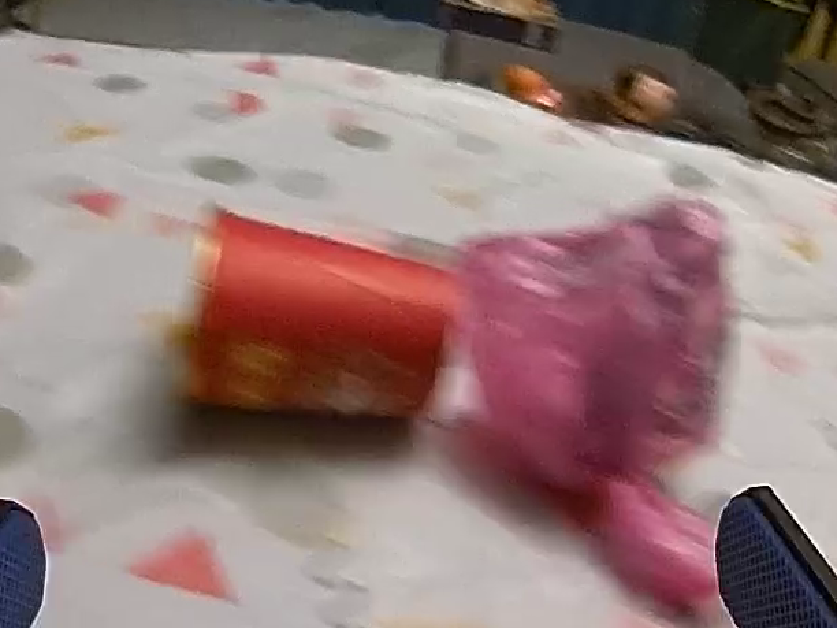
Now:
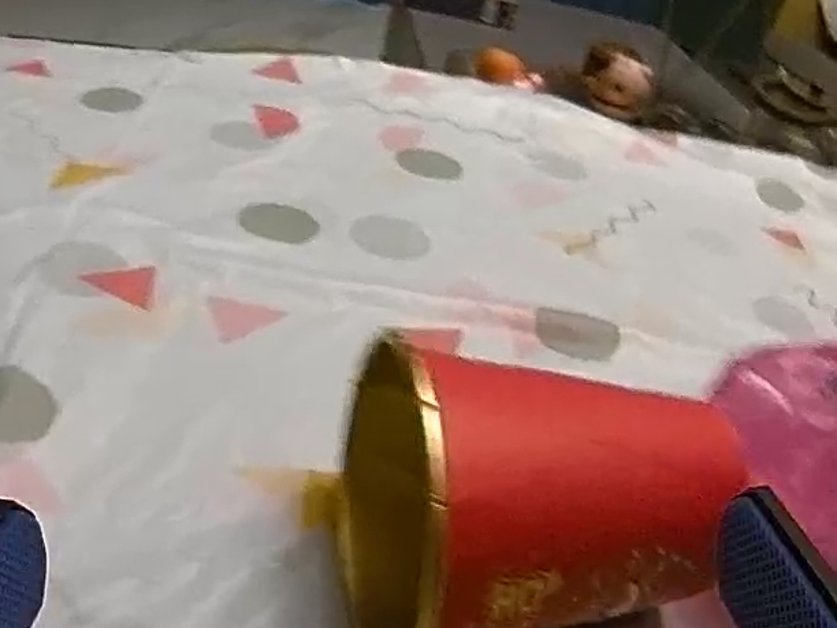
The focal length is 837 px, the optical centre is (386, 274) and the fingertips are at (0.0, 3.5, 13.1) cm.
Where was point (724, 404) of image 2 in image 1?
[467, 274]
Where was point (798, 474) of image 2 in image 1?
[511, 323]
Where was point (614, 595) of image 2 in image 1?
[333, 378]
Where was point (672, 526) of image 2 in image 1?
[380, 336]
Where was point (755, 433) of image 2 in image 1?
[477, 293]
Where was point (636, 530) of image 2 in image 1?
[352, 335]
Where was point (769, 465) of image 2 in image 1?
[484, 315]
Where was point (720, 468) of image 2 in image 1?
[431, 304]
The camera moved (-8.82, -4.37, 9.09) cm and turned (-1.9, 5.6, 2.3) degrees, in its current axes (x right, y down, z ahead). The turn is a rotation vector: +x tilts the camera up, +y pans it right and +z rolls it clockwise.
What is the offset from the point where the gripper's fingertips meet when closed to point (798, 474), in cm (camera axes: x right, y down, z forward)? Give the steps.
Same point in image 1: (511, 323)
Lens distortion: too large to triangulate
Depth by eye ≈ 18.1 cm
Right of the camera ≈ 10.0 cm
Down from the camera ≈ 4.8 cm
From the fingertips = (right, down, depth) - fingertips = (10.0, 4.8, 18.1) - (0.0, 3.5, 13.1) = (10.0, 1.3, 5.0) cm
Is that point where the fingertips would close? no
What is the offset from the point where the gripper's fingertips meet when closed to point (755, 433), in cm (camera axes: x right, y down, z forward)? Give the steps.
Same point in image 1: (477, 293)
Lens distortion: too large to triangulate
Depth by eye ≈ 18.7 cm
Right of the camera ≈ 9.0 cm
Down from the camera ≈ 3.9 cm
From the fingertips = (right, down, depth) - fingertips = (9.0, 3.9, 18.7) - (0.0, 3.5, 13.1) = (9.0, 0.4, 5.6) cm
Is that point where the fingertips would close? no
